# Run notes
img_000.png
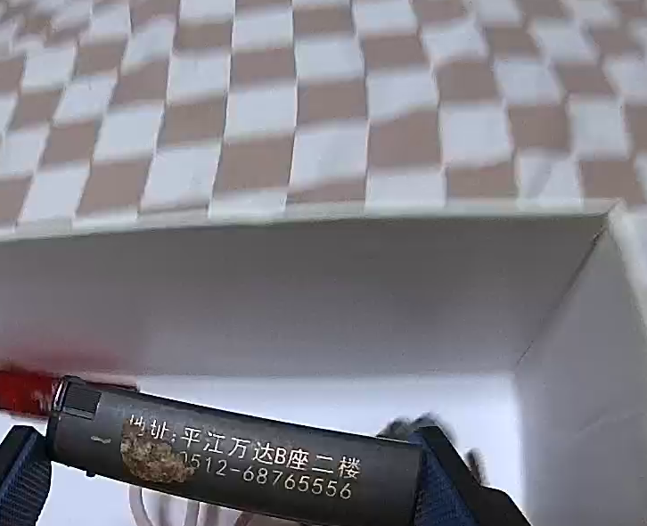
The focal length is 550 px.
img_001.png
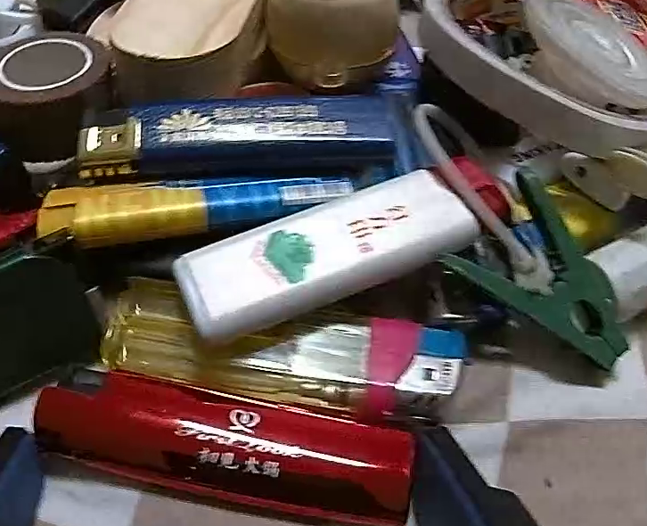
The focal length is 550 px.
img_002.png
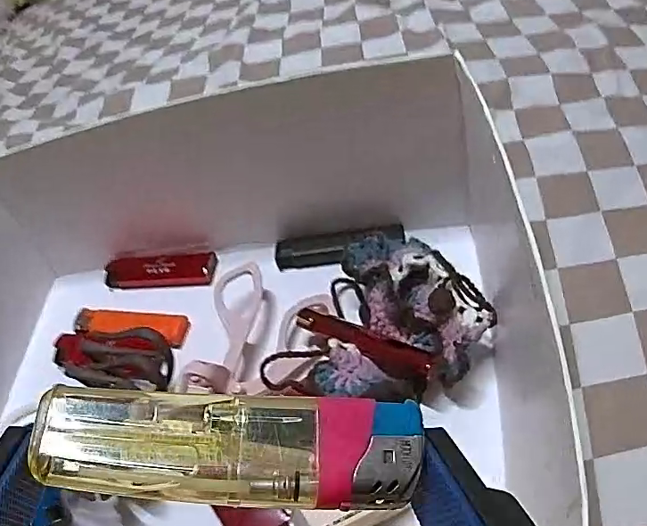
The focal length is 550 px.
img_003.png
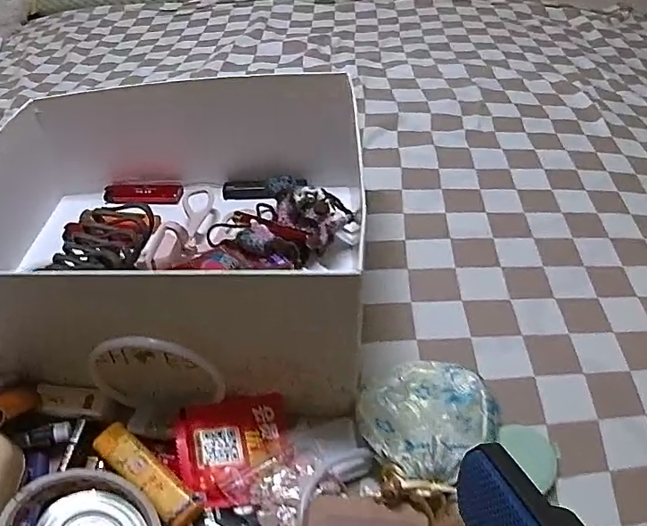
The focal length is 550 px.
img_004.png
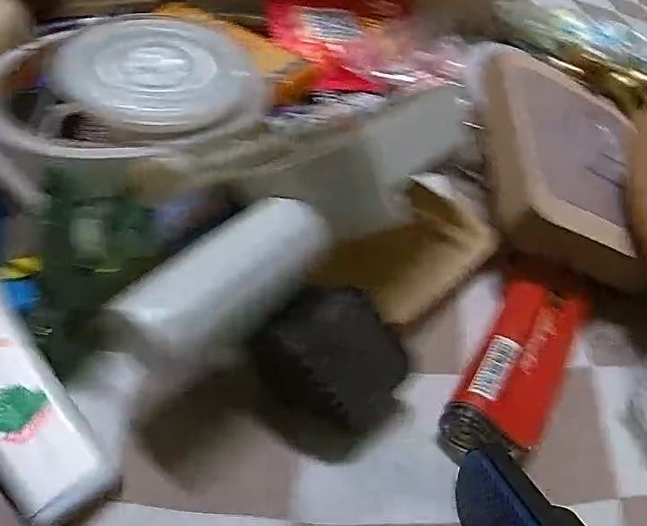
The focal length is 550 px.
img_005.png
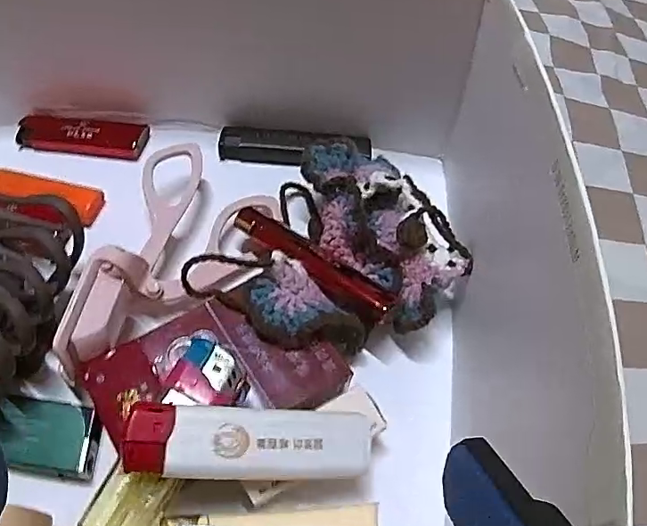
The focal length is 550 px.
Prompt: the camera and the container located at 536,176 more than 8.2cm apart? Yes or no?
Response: yes

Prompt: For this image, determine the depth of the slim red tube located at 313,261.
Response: 22.0cm

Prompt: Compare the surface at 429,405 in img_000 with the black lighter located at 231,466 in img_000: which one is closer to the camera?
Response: the black lighter located at 231,466 in img_000

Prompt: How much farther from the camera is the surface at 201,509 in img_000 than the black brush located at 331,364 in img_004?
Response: 8.5cm

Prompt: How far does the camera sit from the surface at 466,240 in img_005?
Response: 23.7cm

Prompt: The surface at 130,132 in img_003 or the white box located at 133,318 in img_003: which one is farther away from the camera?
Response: the surface at 130,132 in img_003

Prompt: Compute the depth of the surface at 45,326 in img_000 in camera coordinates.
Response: 18.4cm

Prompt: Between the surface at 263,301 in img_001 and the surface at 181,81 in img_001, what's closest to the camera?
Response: the surface at 263,301 in img_001

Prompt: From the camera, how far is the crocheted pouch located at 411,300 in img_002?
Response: 26.9cm

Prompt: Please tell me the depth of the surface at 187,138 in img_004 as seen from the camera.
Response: 12.8cm

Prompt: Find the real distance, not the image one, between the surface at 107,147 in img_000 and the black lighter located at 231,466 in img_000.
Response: 25.1cm

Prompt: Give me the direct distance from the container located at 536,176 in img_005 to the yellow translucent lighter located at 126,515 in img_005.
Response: 16.7cm

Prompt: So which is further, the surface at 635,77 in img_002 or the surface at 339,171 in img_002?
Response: the surface at 635,77 in img_002

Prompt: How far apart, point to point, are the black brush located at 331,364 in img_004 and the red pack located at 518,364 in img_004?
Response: 4.7cm

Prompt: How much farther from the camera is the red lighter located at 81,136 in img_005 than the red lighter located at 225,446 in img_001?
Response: 17.2cm

